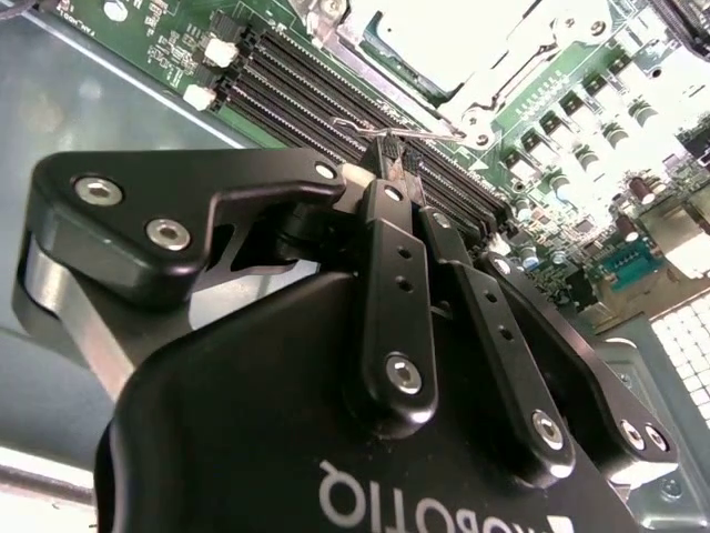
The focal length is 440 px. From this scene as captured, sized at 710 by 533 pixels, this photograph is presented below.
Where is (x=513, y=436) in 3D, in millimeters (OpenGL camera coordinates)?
(27, -29, -73)

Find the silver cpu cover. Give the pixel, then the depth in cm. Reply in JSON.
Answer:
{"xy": [513, 69], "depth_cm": 16.5}

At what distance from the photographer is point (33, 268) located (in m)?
0.075

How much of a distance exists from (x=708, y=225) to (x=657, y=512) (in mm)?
119

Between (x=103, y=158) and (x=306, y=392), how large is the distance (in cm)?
5.6

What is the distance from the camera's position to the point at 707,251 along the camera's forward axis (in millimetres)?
188

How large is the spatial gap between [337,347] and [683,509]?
158mm

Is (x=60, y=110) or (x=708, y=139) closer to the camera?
(x=60, y=110)

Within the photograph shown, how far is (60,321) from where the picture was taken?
7.9 centimetres

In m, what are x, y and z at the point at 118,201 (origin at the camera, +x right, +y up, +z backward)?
(-0.040, 0.011, -0.074)

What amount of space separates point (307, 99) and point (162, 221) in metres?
0.121

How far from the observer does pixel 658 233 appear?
20.0 centimetres

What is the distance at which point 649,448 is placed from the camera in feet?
0.298

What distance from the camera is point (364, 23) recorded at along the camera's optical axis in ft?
0.506

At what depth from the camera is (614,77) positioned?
16.8cm

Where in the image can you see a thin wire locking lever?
(435, 137)

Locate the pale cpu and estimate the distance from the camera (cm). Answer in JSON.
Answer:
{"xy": [437, 33], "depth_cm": 15.5}

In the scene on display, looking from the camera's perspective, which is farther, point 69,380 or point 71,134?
point 71,134

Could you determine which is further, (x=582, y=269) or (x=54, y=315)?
(x=582, y=269)

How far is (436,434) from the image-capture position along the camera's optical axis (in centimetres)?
7.4
